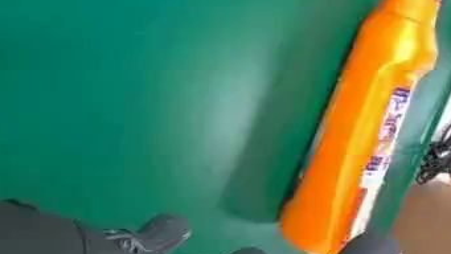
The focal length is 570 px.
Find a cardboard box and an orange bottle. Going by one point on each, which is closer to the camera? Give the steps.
Cardboard box: pixel (442, 221), depth ≈ 86.3 cm
Orange bottle: pixel (326, 214), depth ≈ 53.4 cm
Compare the depths: 53.4 < 86.3
Closer: orange bottle
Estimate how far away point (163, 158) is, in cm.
40.8
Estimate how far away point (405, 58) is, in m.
0.505
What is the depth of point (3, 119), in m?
0.295
